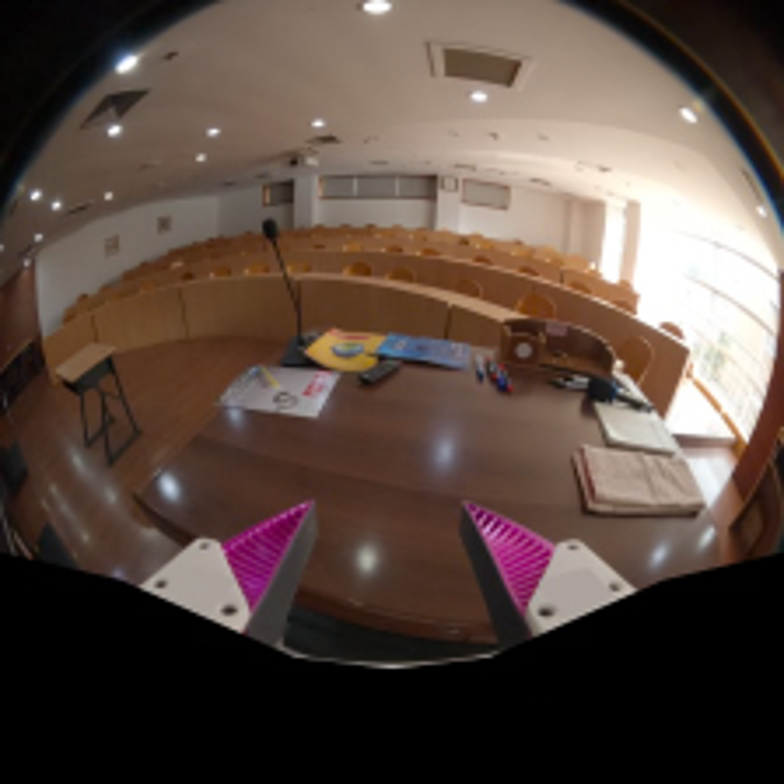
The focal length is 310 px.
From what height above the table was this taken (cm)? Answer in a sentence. The camera is 38.9 cm above the table.
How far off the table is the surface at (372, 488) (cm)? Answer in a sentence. Relative to the table, the height of the surface at (372, 488) is 0.0 cm.
